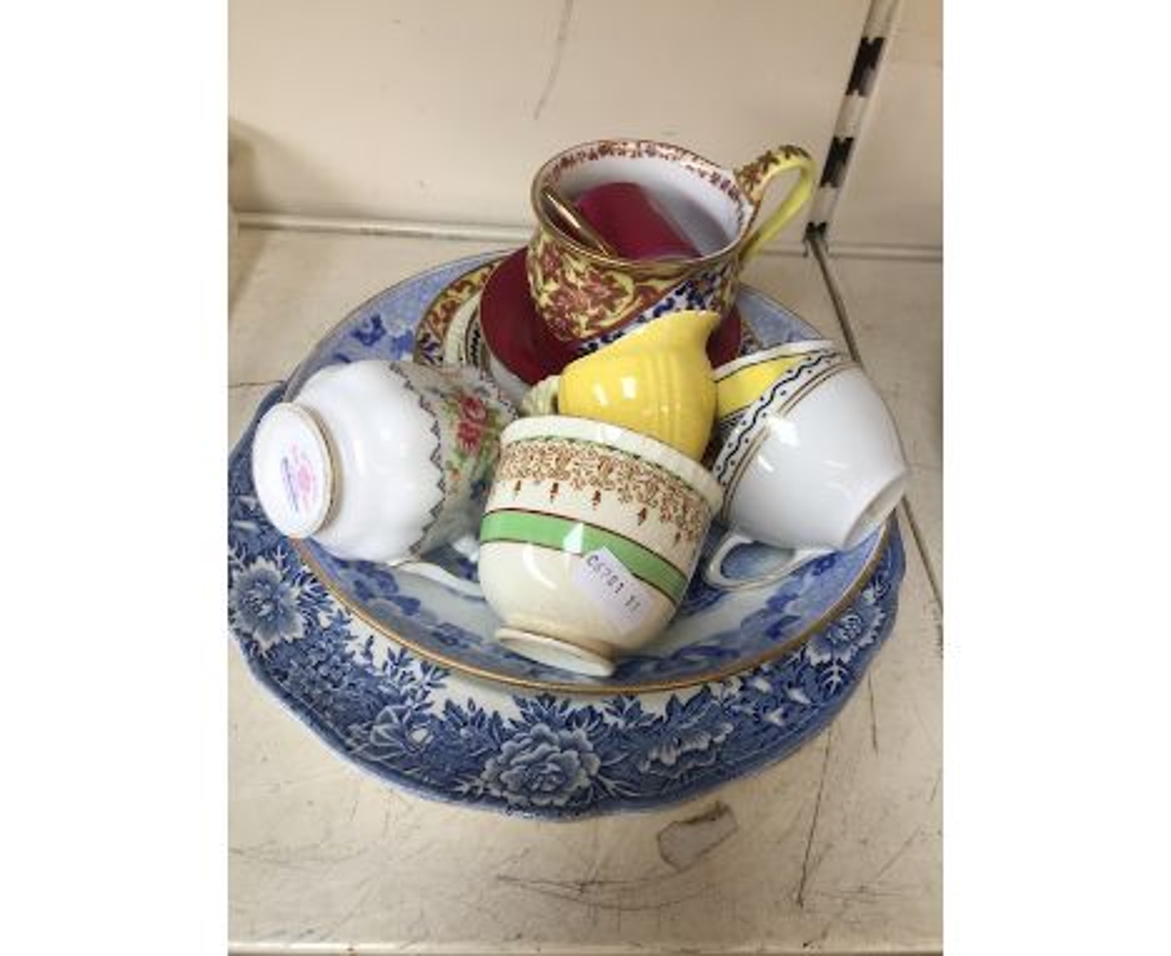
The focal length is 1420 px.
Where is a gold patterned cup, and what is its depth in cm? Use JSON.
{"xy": [651, 284], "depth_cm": 52.8}
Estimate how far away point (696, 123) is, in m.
0.678
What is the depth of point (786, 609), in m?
0.520
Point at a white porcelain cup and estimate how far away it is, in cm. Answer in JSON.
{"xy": [384, 461], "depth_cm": 49.5}
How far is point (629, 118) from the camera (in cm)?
67.3
